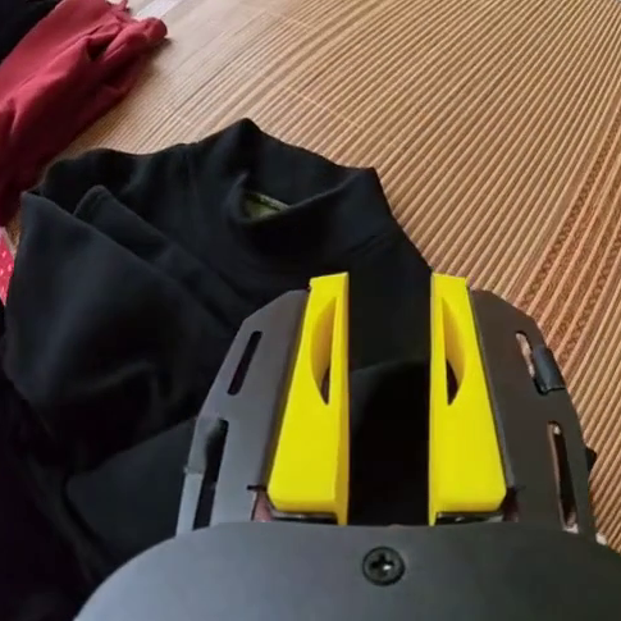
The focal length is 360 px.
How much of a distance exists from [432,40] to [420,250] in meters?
0.265

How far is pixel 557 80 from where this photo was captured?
0.938ft

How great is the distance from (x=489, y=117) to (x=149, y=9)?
1.799 feet

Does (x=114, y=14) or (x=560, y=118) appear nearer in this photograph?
(x=560, y=118)

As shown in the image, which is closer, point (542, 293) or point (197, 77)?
point (542, 293)

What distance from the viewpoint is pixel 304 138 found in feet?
1.034

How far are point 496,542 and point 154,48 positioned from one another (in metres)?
0.579

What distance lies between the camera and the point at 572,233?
253 mm

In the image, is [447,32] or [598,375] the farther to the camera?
[447,32]

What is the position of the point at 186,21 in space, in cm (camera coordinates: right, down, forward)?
(-19.7, -39.4, 39.7)

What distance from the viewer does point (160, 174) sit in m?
0.307

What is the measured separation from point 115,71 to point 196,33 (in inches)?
4.54

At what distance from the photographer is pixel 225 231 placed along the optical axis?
0.280 metres

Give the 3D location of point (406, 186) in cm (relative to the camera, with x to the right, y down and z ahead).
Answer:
(8.0, -10.7, 28.8)

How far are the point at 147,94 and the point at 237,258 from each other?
0.916 ft

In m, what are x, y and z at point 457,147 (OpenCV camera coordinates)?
(0.130, -0.150, 0.288)

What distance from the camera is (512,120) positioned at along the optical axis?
0.285 m

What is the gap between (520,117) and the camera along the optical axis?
11.21 inches

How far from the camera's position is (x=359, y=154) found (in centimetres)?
30.1

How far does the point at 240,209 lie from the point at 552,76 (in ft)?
1.218

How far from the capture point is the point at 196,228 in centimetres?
29.0
